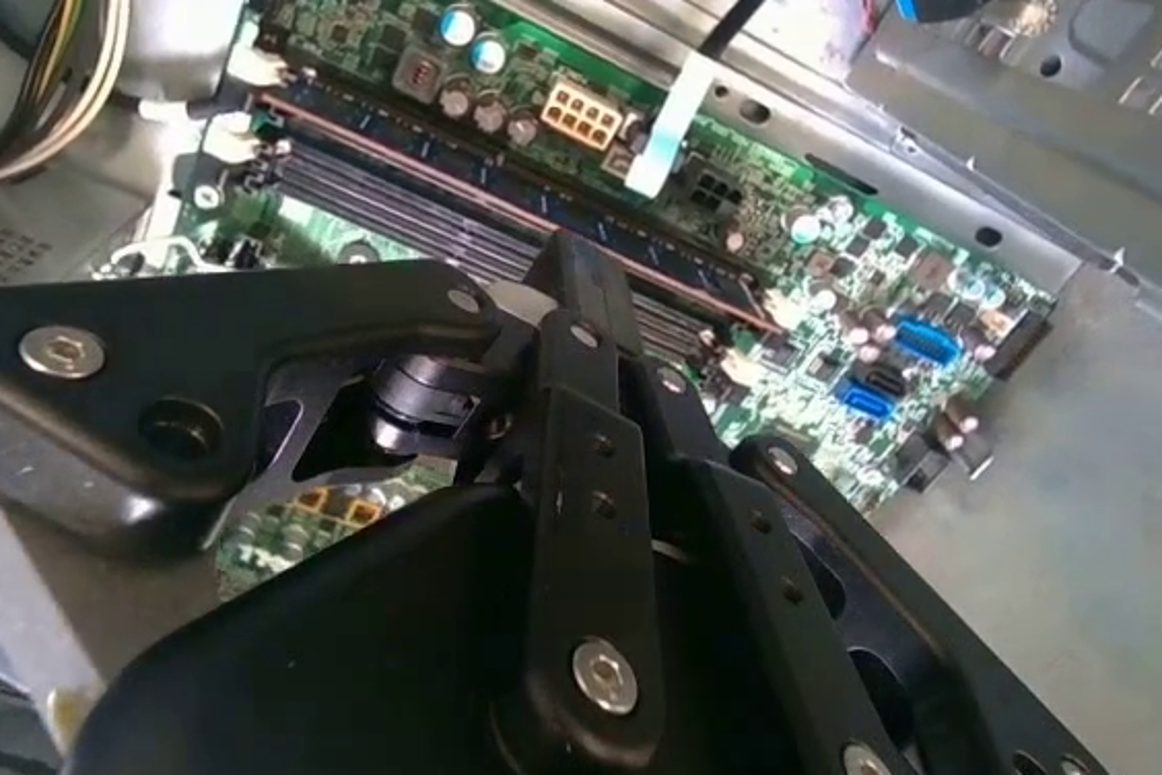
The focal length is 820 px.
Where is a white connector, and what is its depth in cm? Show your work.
Position in the image: (584, 126)
Endpoints: (548, 97), (617, 133)
Span in pixels = √((617 - 548)² + (133 - 97)²) = 78 px
Physical span ≈ 1.9 cm
Distance = focal length · physical span / span in pixels = 820 · 1.9 / 78 = 20.0 cm
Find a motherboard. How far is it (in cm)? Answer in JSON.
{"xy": [818, 254], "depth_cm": 23.2}
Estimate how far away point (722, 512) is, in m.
0.089
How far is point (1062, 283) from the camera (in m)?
0.250
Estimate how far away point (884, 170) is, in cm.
23.5
